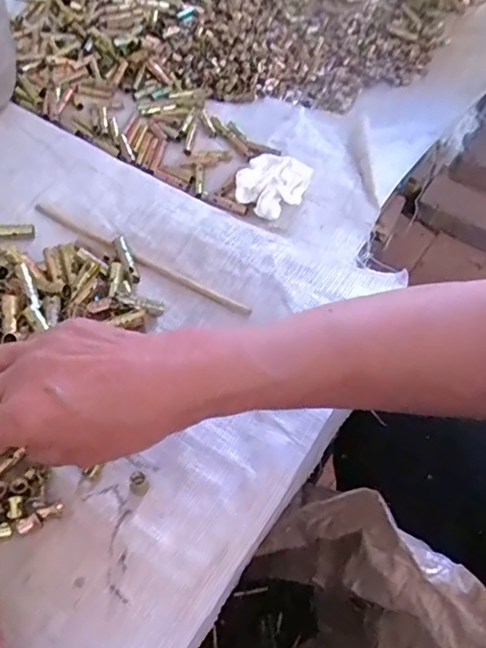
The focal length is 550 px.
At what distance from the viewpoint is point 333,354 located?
0.28 metres

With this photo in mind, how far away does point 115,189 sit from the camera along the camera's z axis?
49.0 cm

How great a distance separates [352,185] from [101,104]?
28.4cm

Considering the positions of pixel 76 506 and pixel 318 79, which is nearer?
pixel 76 506

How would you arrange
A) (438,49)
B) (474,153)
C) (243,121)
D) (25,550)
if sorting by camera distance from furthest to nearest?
(474,153), (438,49), (243,121), (25,550)

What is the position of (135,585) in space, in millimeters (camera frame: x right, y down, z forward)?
(-59, 143, 299)

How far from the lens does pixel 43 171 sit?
1.635ft

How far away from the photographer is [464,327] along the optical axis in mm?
271

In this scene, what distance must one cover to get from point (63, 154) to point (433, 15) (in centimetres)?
57.8

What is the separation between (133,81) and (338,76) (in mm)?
238

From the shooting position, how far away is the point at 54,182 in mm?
491

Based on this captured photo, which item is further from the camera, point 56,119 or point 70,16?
point 70,16

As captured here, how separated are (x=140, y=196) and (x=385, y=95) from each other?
1.066ft

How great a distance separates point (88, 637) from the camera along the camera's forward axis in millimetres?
283

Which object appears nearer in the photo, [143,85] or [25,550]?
[25,550]

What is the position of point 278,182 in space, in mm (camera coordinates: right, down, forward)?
(34, -132, 515)

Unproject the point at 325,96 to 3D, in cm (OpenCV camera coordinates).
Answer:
(9.4, -25.9, 62.7)

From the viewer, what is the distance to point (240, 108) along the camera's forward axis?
0.59 metres

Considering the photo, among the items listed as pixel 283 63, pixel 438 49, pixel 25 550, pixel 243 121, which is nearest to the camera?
pixel 25 550

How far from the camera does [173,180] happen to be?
0.54 metres

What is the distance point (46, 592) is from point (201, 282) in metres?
0.24

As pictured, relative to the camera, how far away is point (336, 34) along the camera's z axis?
68.6 cm

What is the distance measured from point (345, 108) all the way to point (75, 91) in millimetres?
294
